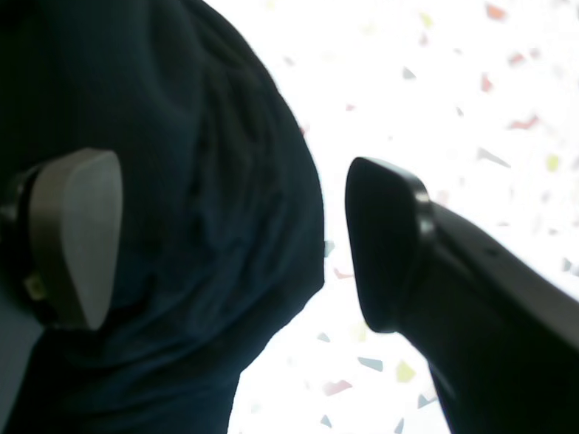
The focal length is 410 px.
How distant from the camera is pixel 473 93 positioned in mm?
230

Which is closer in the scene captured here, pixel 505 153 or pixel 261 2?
pixel 261 2

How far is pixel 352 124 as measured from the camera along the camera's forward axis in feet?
0.697

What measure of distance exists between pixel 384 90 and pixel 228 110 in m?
0.084

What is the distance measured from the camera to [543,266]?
25.1 cm

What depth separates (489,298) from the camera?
0.222 feet

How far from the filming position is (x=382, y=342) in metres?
0.227

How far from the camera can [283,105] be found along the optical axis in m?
0.197

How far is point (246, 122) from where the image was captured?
7.27 inches

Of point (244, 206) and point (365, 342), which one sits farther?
point (365, 342)

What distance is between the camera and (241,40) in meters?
0.189

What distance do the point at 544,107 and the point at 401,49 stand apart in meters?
0.089

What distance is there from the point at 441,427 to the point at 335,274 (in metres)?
0.110

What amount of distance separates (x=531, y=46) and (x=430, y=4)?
2.44 inches

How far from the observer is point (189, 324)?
177 mm

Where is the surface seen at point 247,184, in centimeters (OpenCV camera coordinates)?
(-1.9, -1.4, 18.1)

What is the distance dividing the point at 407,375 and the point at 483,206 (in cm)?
10.1

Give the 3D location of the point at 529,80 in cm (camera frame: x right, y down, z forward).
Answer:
(12.6, -7.3, 23.8)

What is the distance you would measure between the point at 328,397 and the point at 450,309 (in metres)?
0.166

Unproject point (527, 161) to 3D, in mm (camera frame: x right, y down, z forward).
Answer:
(127, -30, 242)
